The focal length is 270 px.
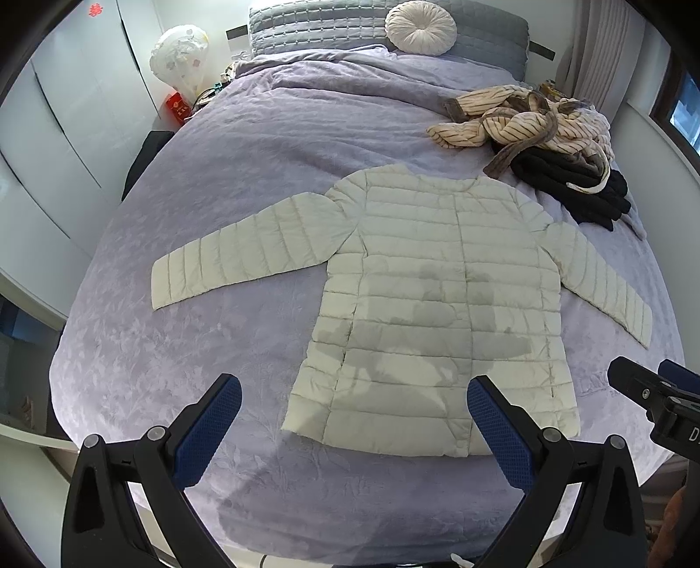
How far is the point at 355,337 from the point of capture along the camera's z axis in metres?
0.370

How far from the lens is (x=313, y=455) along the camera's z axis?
0.308 meters

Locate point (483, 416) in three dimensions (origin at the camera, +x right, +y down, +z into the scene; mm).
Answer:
(54, 48, 92)

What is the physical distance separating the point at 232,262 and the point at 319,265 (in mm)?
165

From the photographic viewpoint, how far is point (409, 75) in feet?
2.773

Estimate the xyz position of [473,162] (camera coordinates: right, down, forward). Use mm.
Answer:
(320, -350, 590)

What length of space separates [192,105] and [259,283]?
1.982 meters

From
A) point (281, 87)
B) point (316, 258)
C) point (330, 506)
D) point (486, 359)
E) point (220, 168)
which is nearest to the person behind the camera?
point (330, 506)

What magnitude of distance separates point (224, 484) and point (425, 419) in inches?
11.51

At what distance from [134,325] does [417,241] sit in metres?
0.573

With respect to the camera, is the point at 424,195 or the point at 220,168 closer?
the point at 424,195

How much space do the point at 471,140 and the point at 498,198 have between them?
23.4cm

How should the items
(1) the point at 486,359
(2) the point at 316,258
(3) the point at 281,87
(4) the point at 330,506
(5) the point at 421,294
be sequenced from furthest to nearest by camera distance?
1. (3) the point at 281,87
2. (2) the point at 316,258
3. (5) the point at 421,294
4. (1) the point at 486,359
5. (4) the point at 330,506

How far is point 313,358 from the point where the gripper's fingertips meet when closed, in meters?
0.238

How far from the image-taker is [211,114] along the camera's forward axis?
32.88 inches

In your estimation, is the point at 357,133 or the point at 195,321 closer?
the point at 195,321

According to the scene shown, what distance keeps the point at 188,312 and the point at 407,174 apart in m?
0.514

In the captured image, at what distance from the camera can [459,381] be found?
0.328 metres

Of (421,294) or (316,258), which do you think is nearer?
(421,294)

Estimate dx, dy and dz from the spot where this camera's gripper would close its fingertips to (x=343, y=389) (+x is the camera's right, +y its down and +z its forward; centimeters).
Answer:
(-0.9, 8.4, 20.2)

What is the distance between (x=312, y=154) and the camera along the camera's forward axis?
0.599 meters

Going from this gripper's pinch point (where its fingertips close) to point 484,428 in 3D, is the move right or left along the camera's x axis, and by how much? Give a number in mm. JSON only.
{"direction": "right", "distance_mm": 54}

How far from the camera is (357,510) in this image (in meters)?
0.264

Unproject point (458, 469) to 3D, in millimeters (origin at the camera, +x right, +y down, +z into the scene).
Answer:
(141, 228, 283)

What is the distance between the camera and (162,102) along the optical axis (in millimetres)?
1245

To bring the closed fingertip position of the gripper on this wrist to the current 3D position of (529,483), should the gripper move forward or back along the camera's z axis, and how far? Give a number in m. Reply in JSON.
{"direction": "back", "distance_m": 0.079}

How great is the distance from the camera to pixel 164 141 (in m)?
1.202
